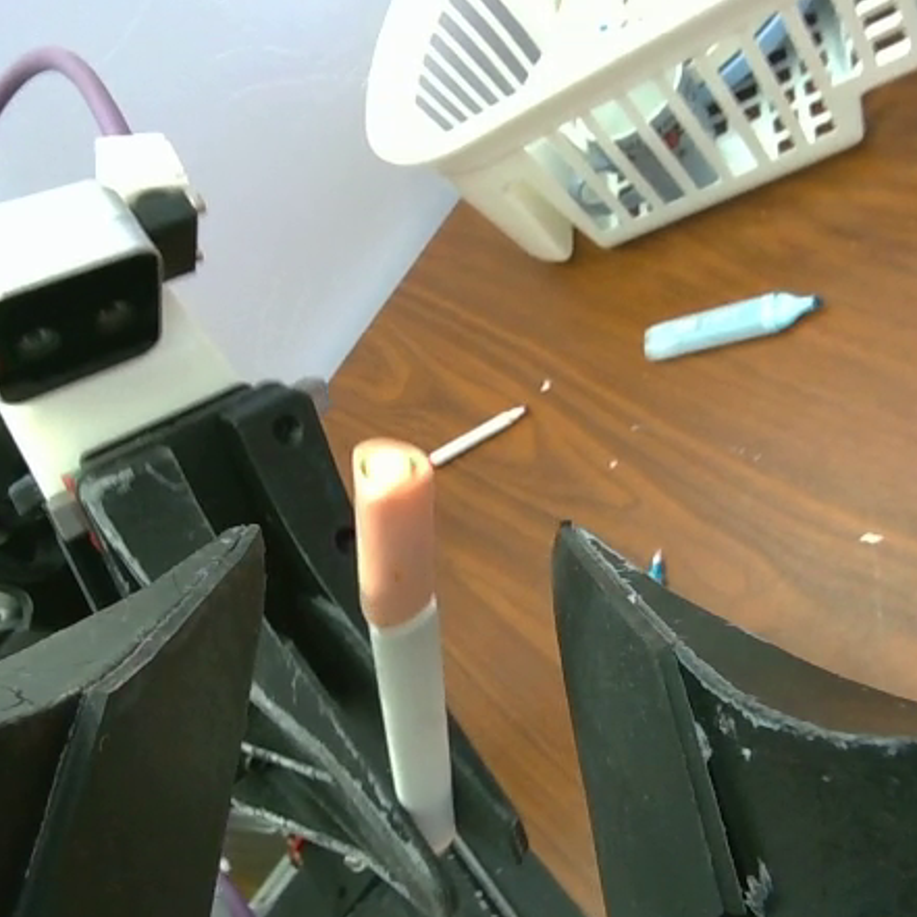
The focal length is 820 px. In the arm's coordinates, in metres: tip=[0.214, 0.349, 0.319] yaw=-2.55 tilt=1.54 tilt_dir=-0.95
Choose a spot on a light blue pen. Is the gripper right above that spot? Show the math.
Light blue pen: pixel (762, 317)
Where the gripper would land: (873, 831)
Gap right in the picture: about 0.031 m (measured parallel to the ground, though from here the point appears left of the landing spot)
Gap up in the picture: about 0.258 m
Picture right, in the arm's axes = (cos(yaw), sin(yaw)) = (cos(-2.55), sin(-2.55)) = (-0.830, -0.558)
Picture up, in the arm's axes = (-sin(yaw), cos(yaw)) = (0.558, -0.830)
Move = gap right * picture right + gap up * picture up = 0.031 * (-0.830, -0.558) + 0.258 * (0.558, -0.830) = (0.118, -0.231) m
Target = tip + move = (0.214, 0.349) + (0.118, -0.231) = (0.332, 0.118) m
Distance to move = sqrt(0.118^2 + (-0.231)^2) = 0.259 m
Lined up (within 0.02 m)? 0.259 >= 0.02, so no
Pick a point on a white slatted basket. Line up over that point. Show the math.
White slatted basket: pixel (610, 119)
Where the gripper would land: (873, 831)
Gap right in the picture: about 0.007 m (measured parallel to the ground, though from here the point appears left of the landing spot)
Gap up in the picture: about 0.349 m
Picture right, in the arm's axes = (cos(yaw), sin(yaw)) = (cos(-2.55), sin(-2.55)) = (-0.830, -0.558)
Picture up, in the arm's axes = (-sin(yaw), cos(yaw)) = (0.558, -0.830)
Move = gap right * picture right + gap up * picture up = 0.007 * (-0.830, -0.558) + 0.349 * (0.558, -0.830) = (0.189, -0.294) m
Target = tip + move = (0.214, 0.349) + (0.189, -0.294) = (0.403, 0.055) m
Distance to move = sqrt(0.189^2 + (-0.294)^2) = 0.350 m
Lined up to begin with (within 0.02 m)? 0.350 >= 0.02, so no
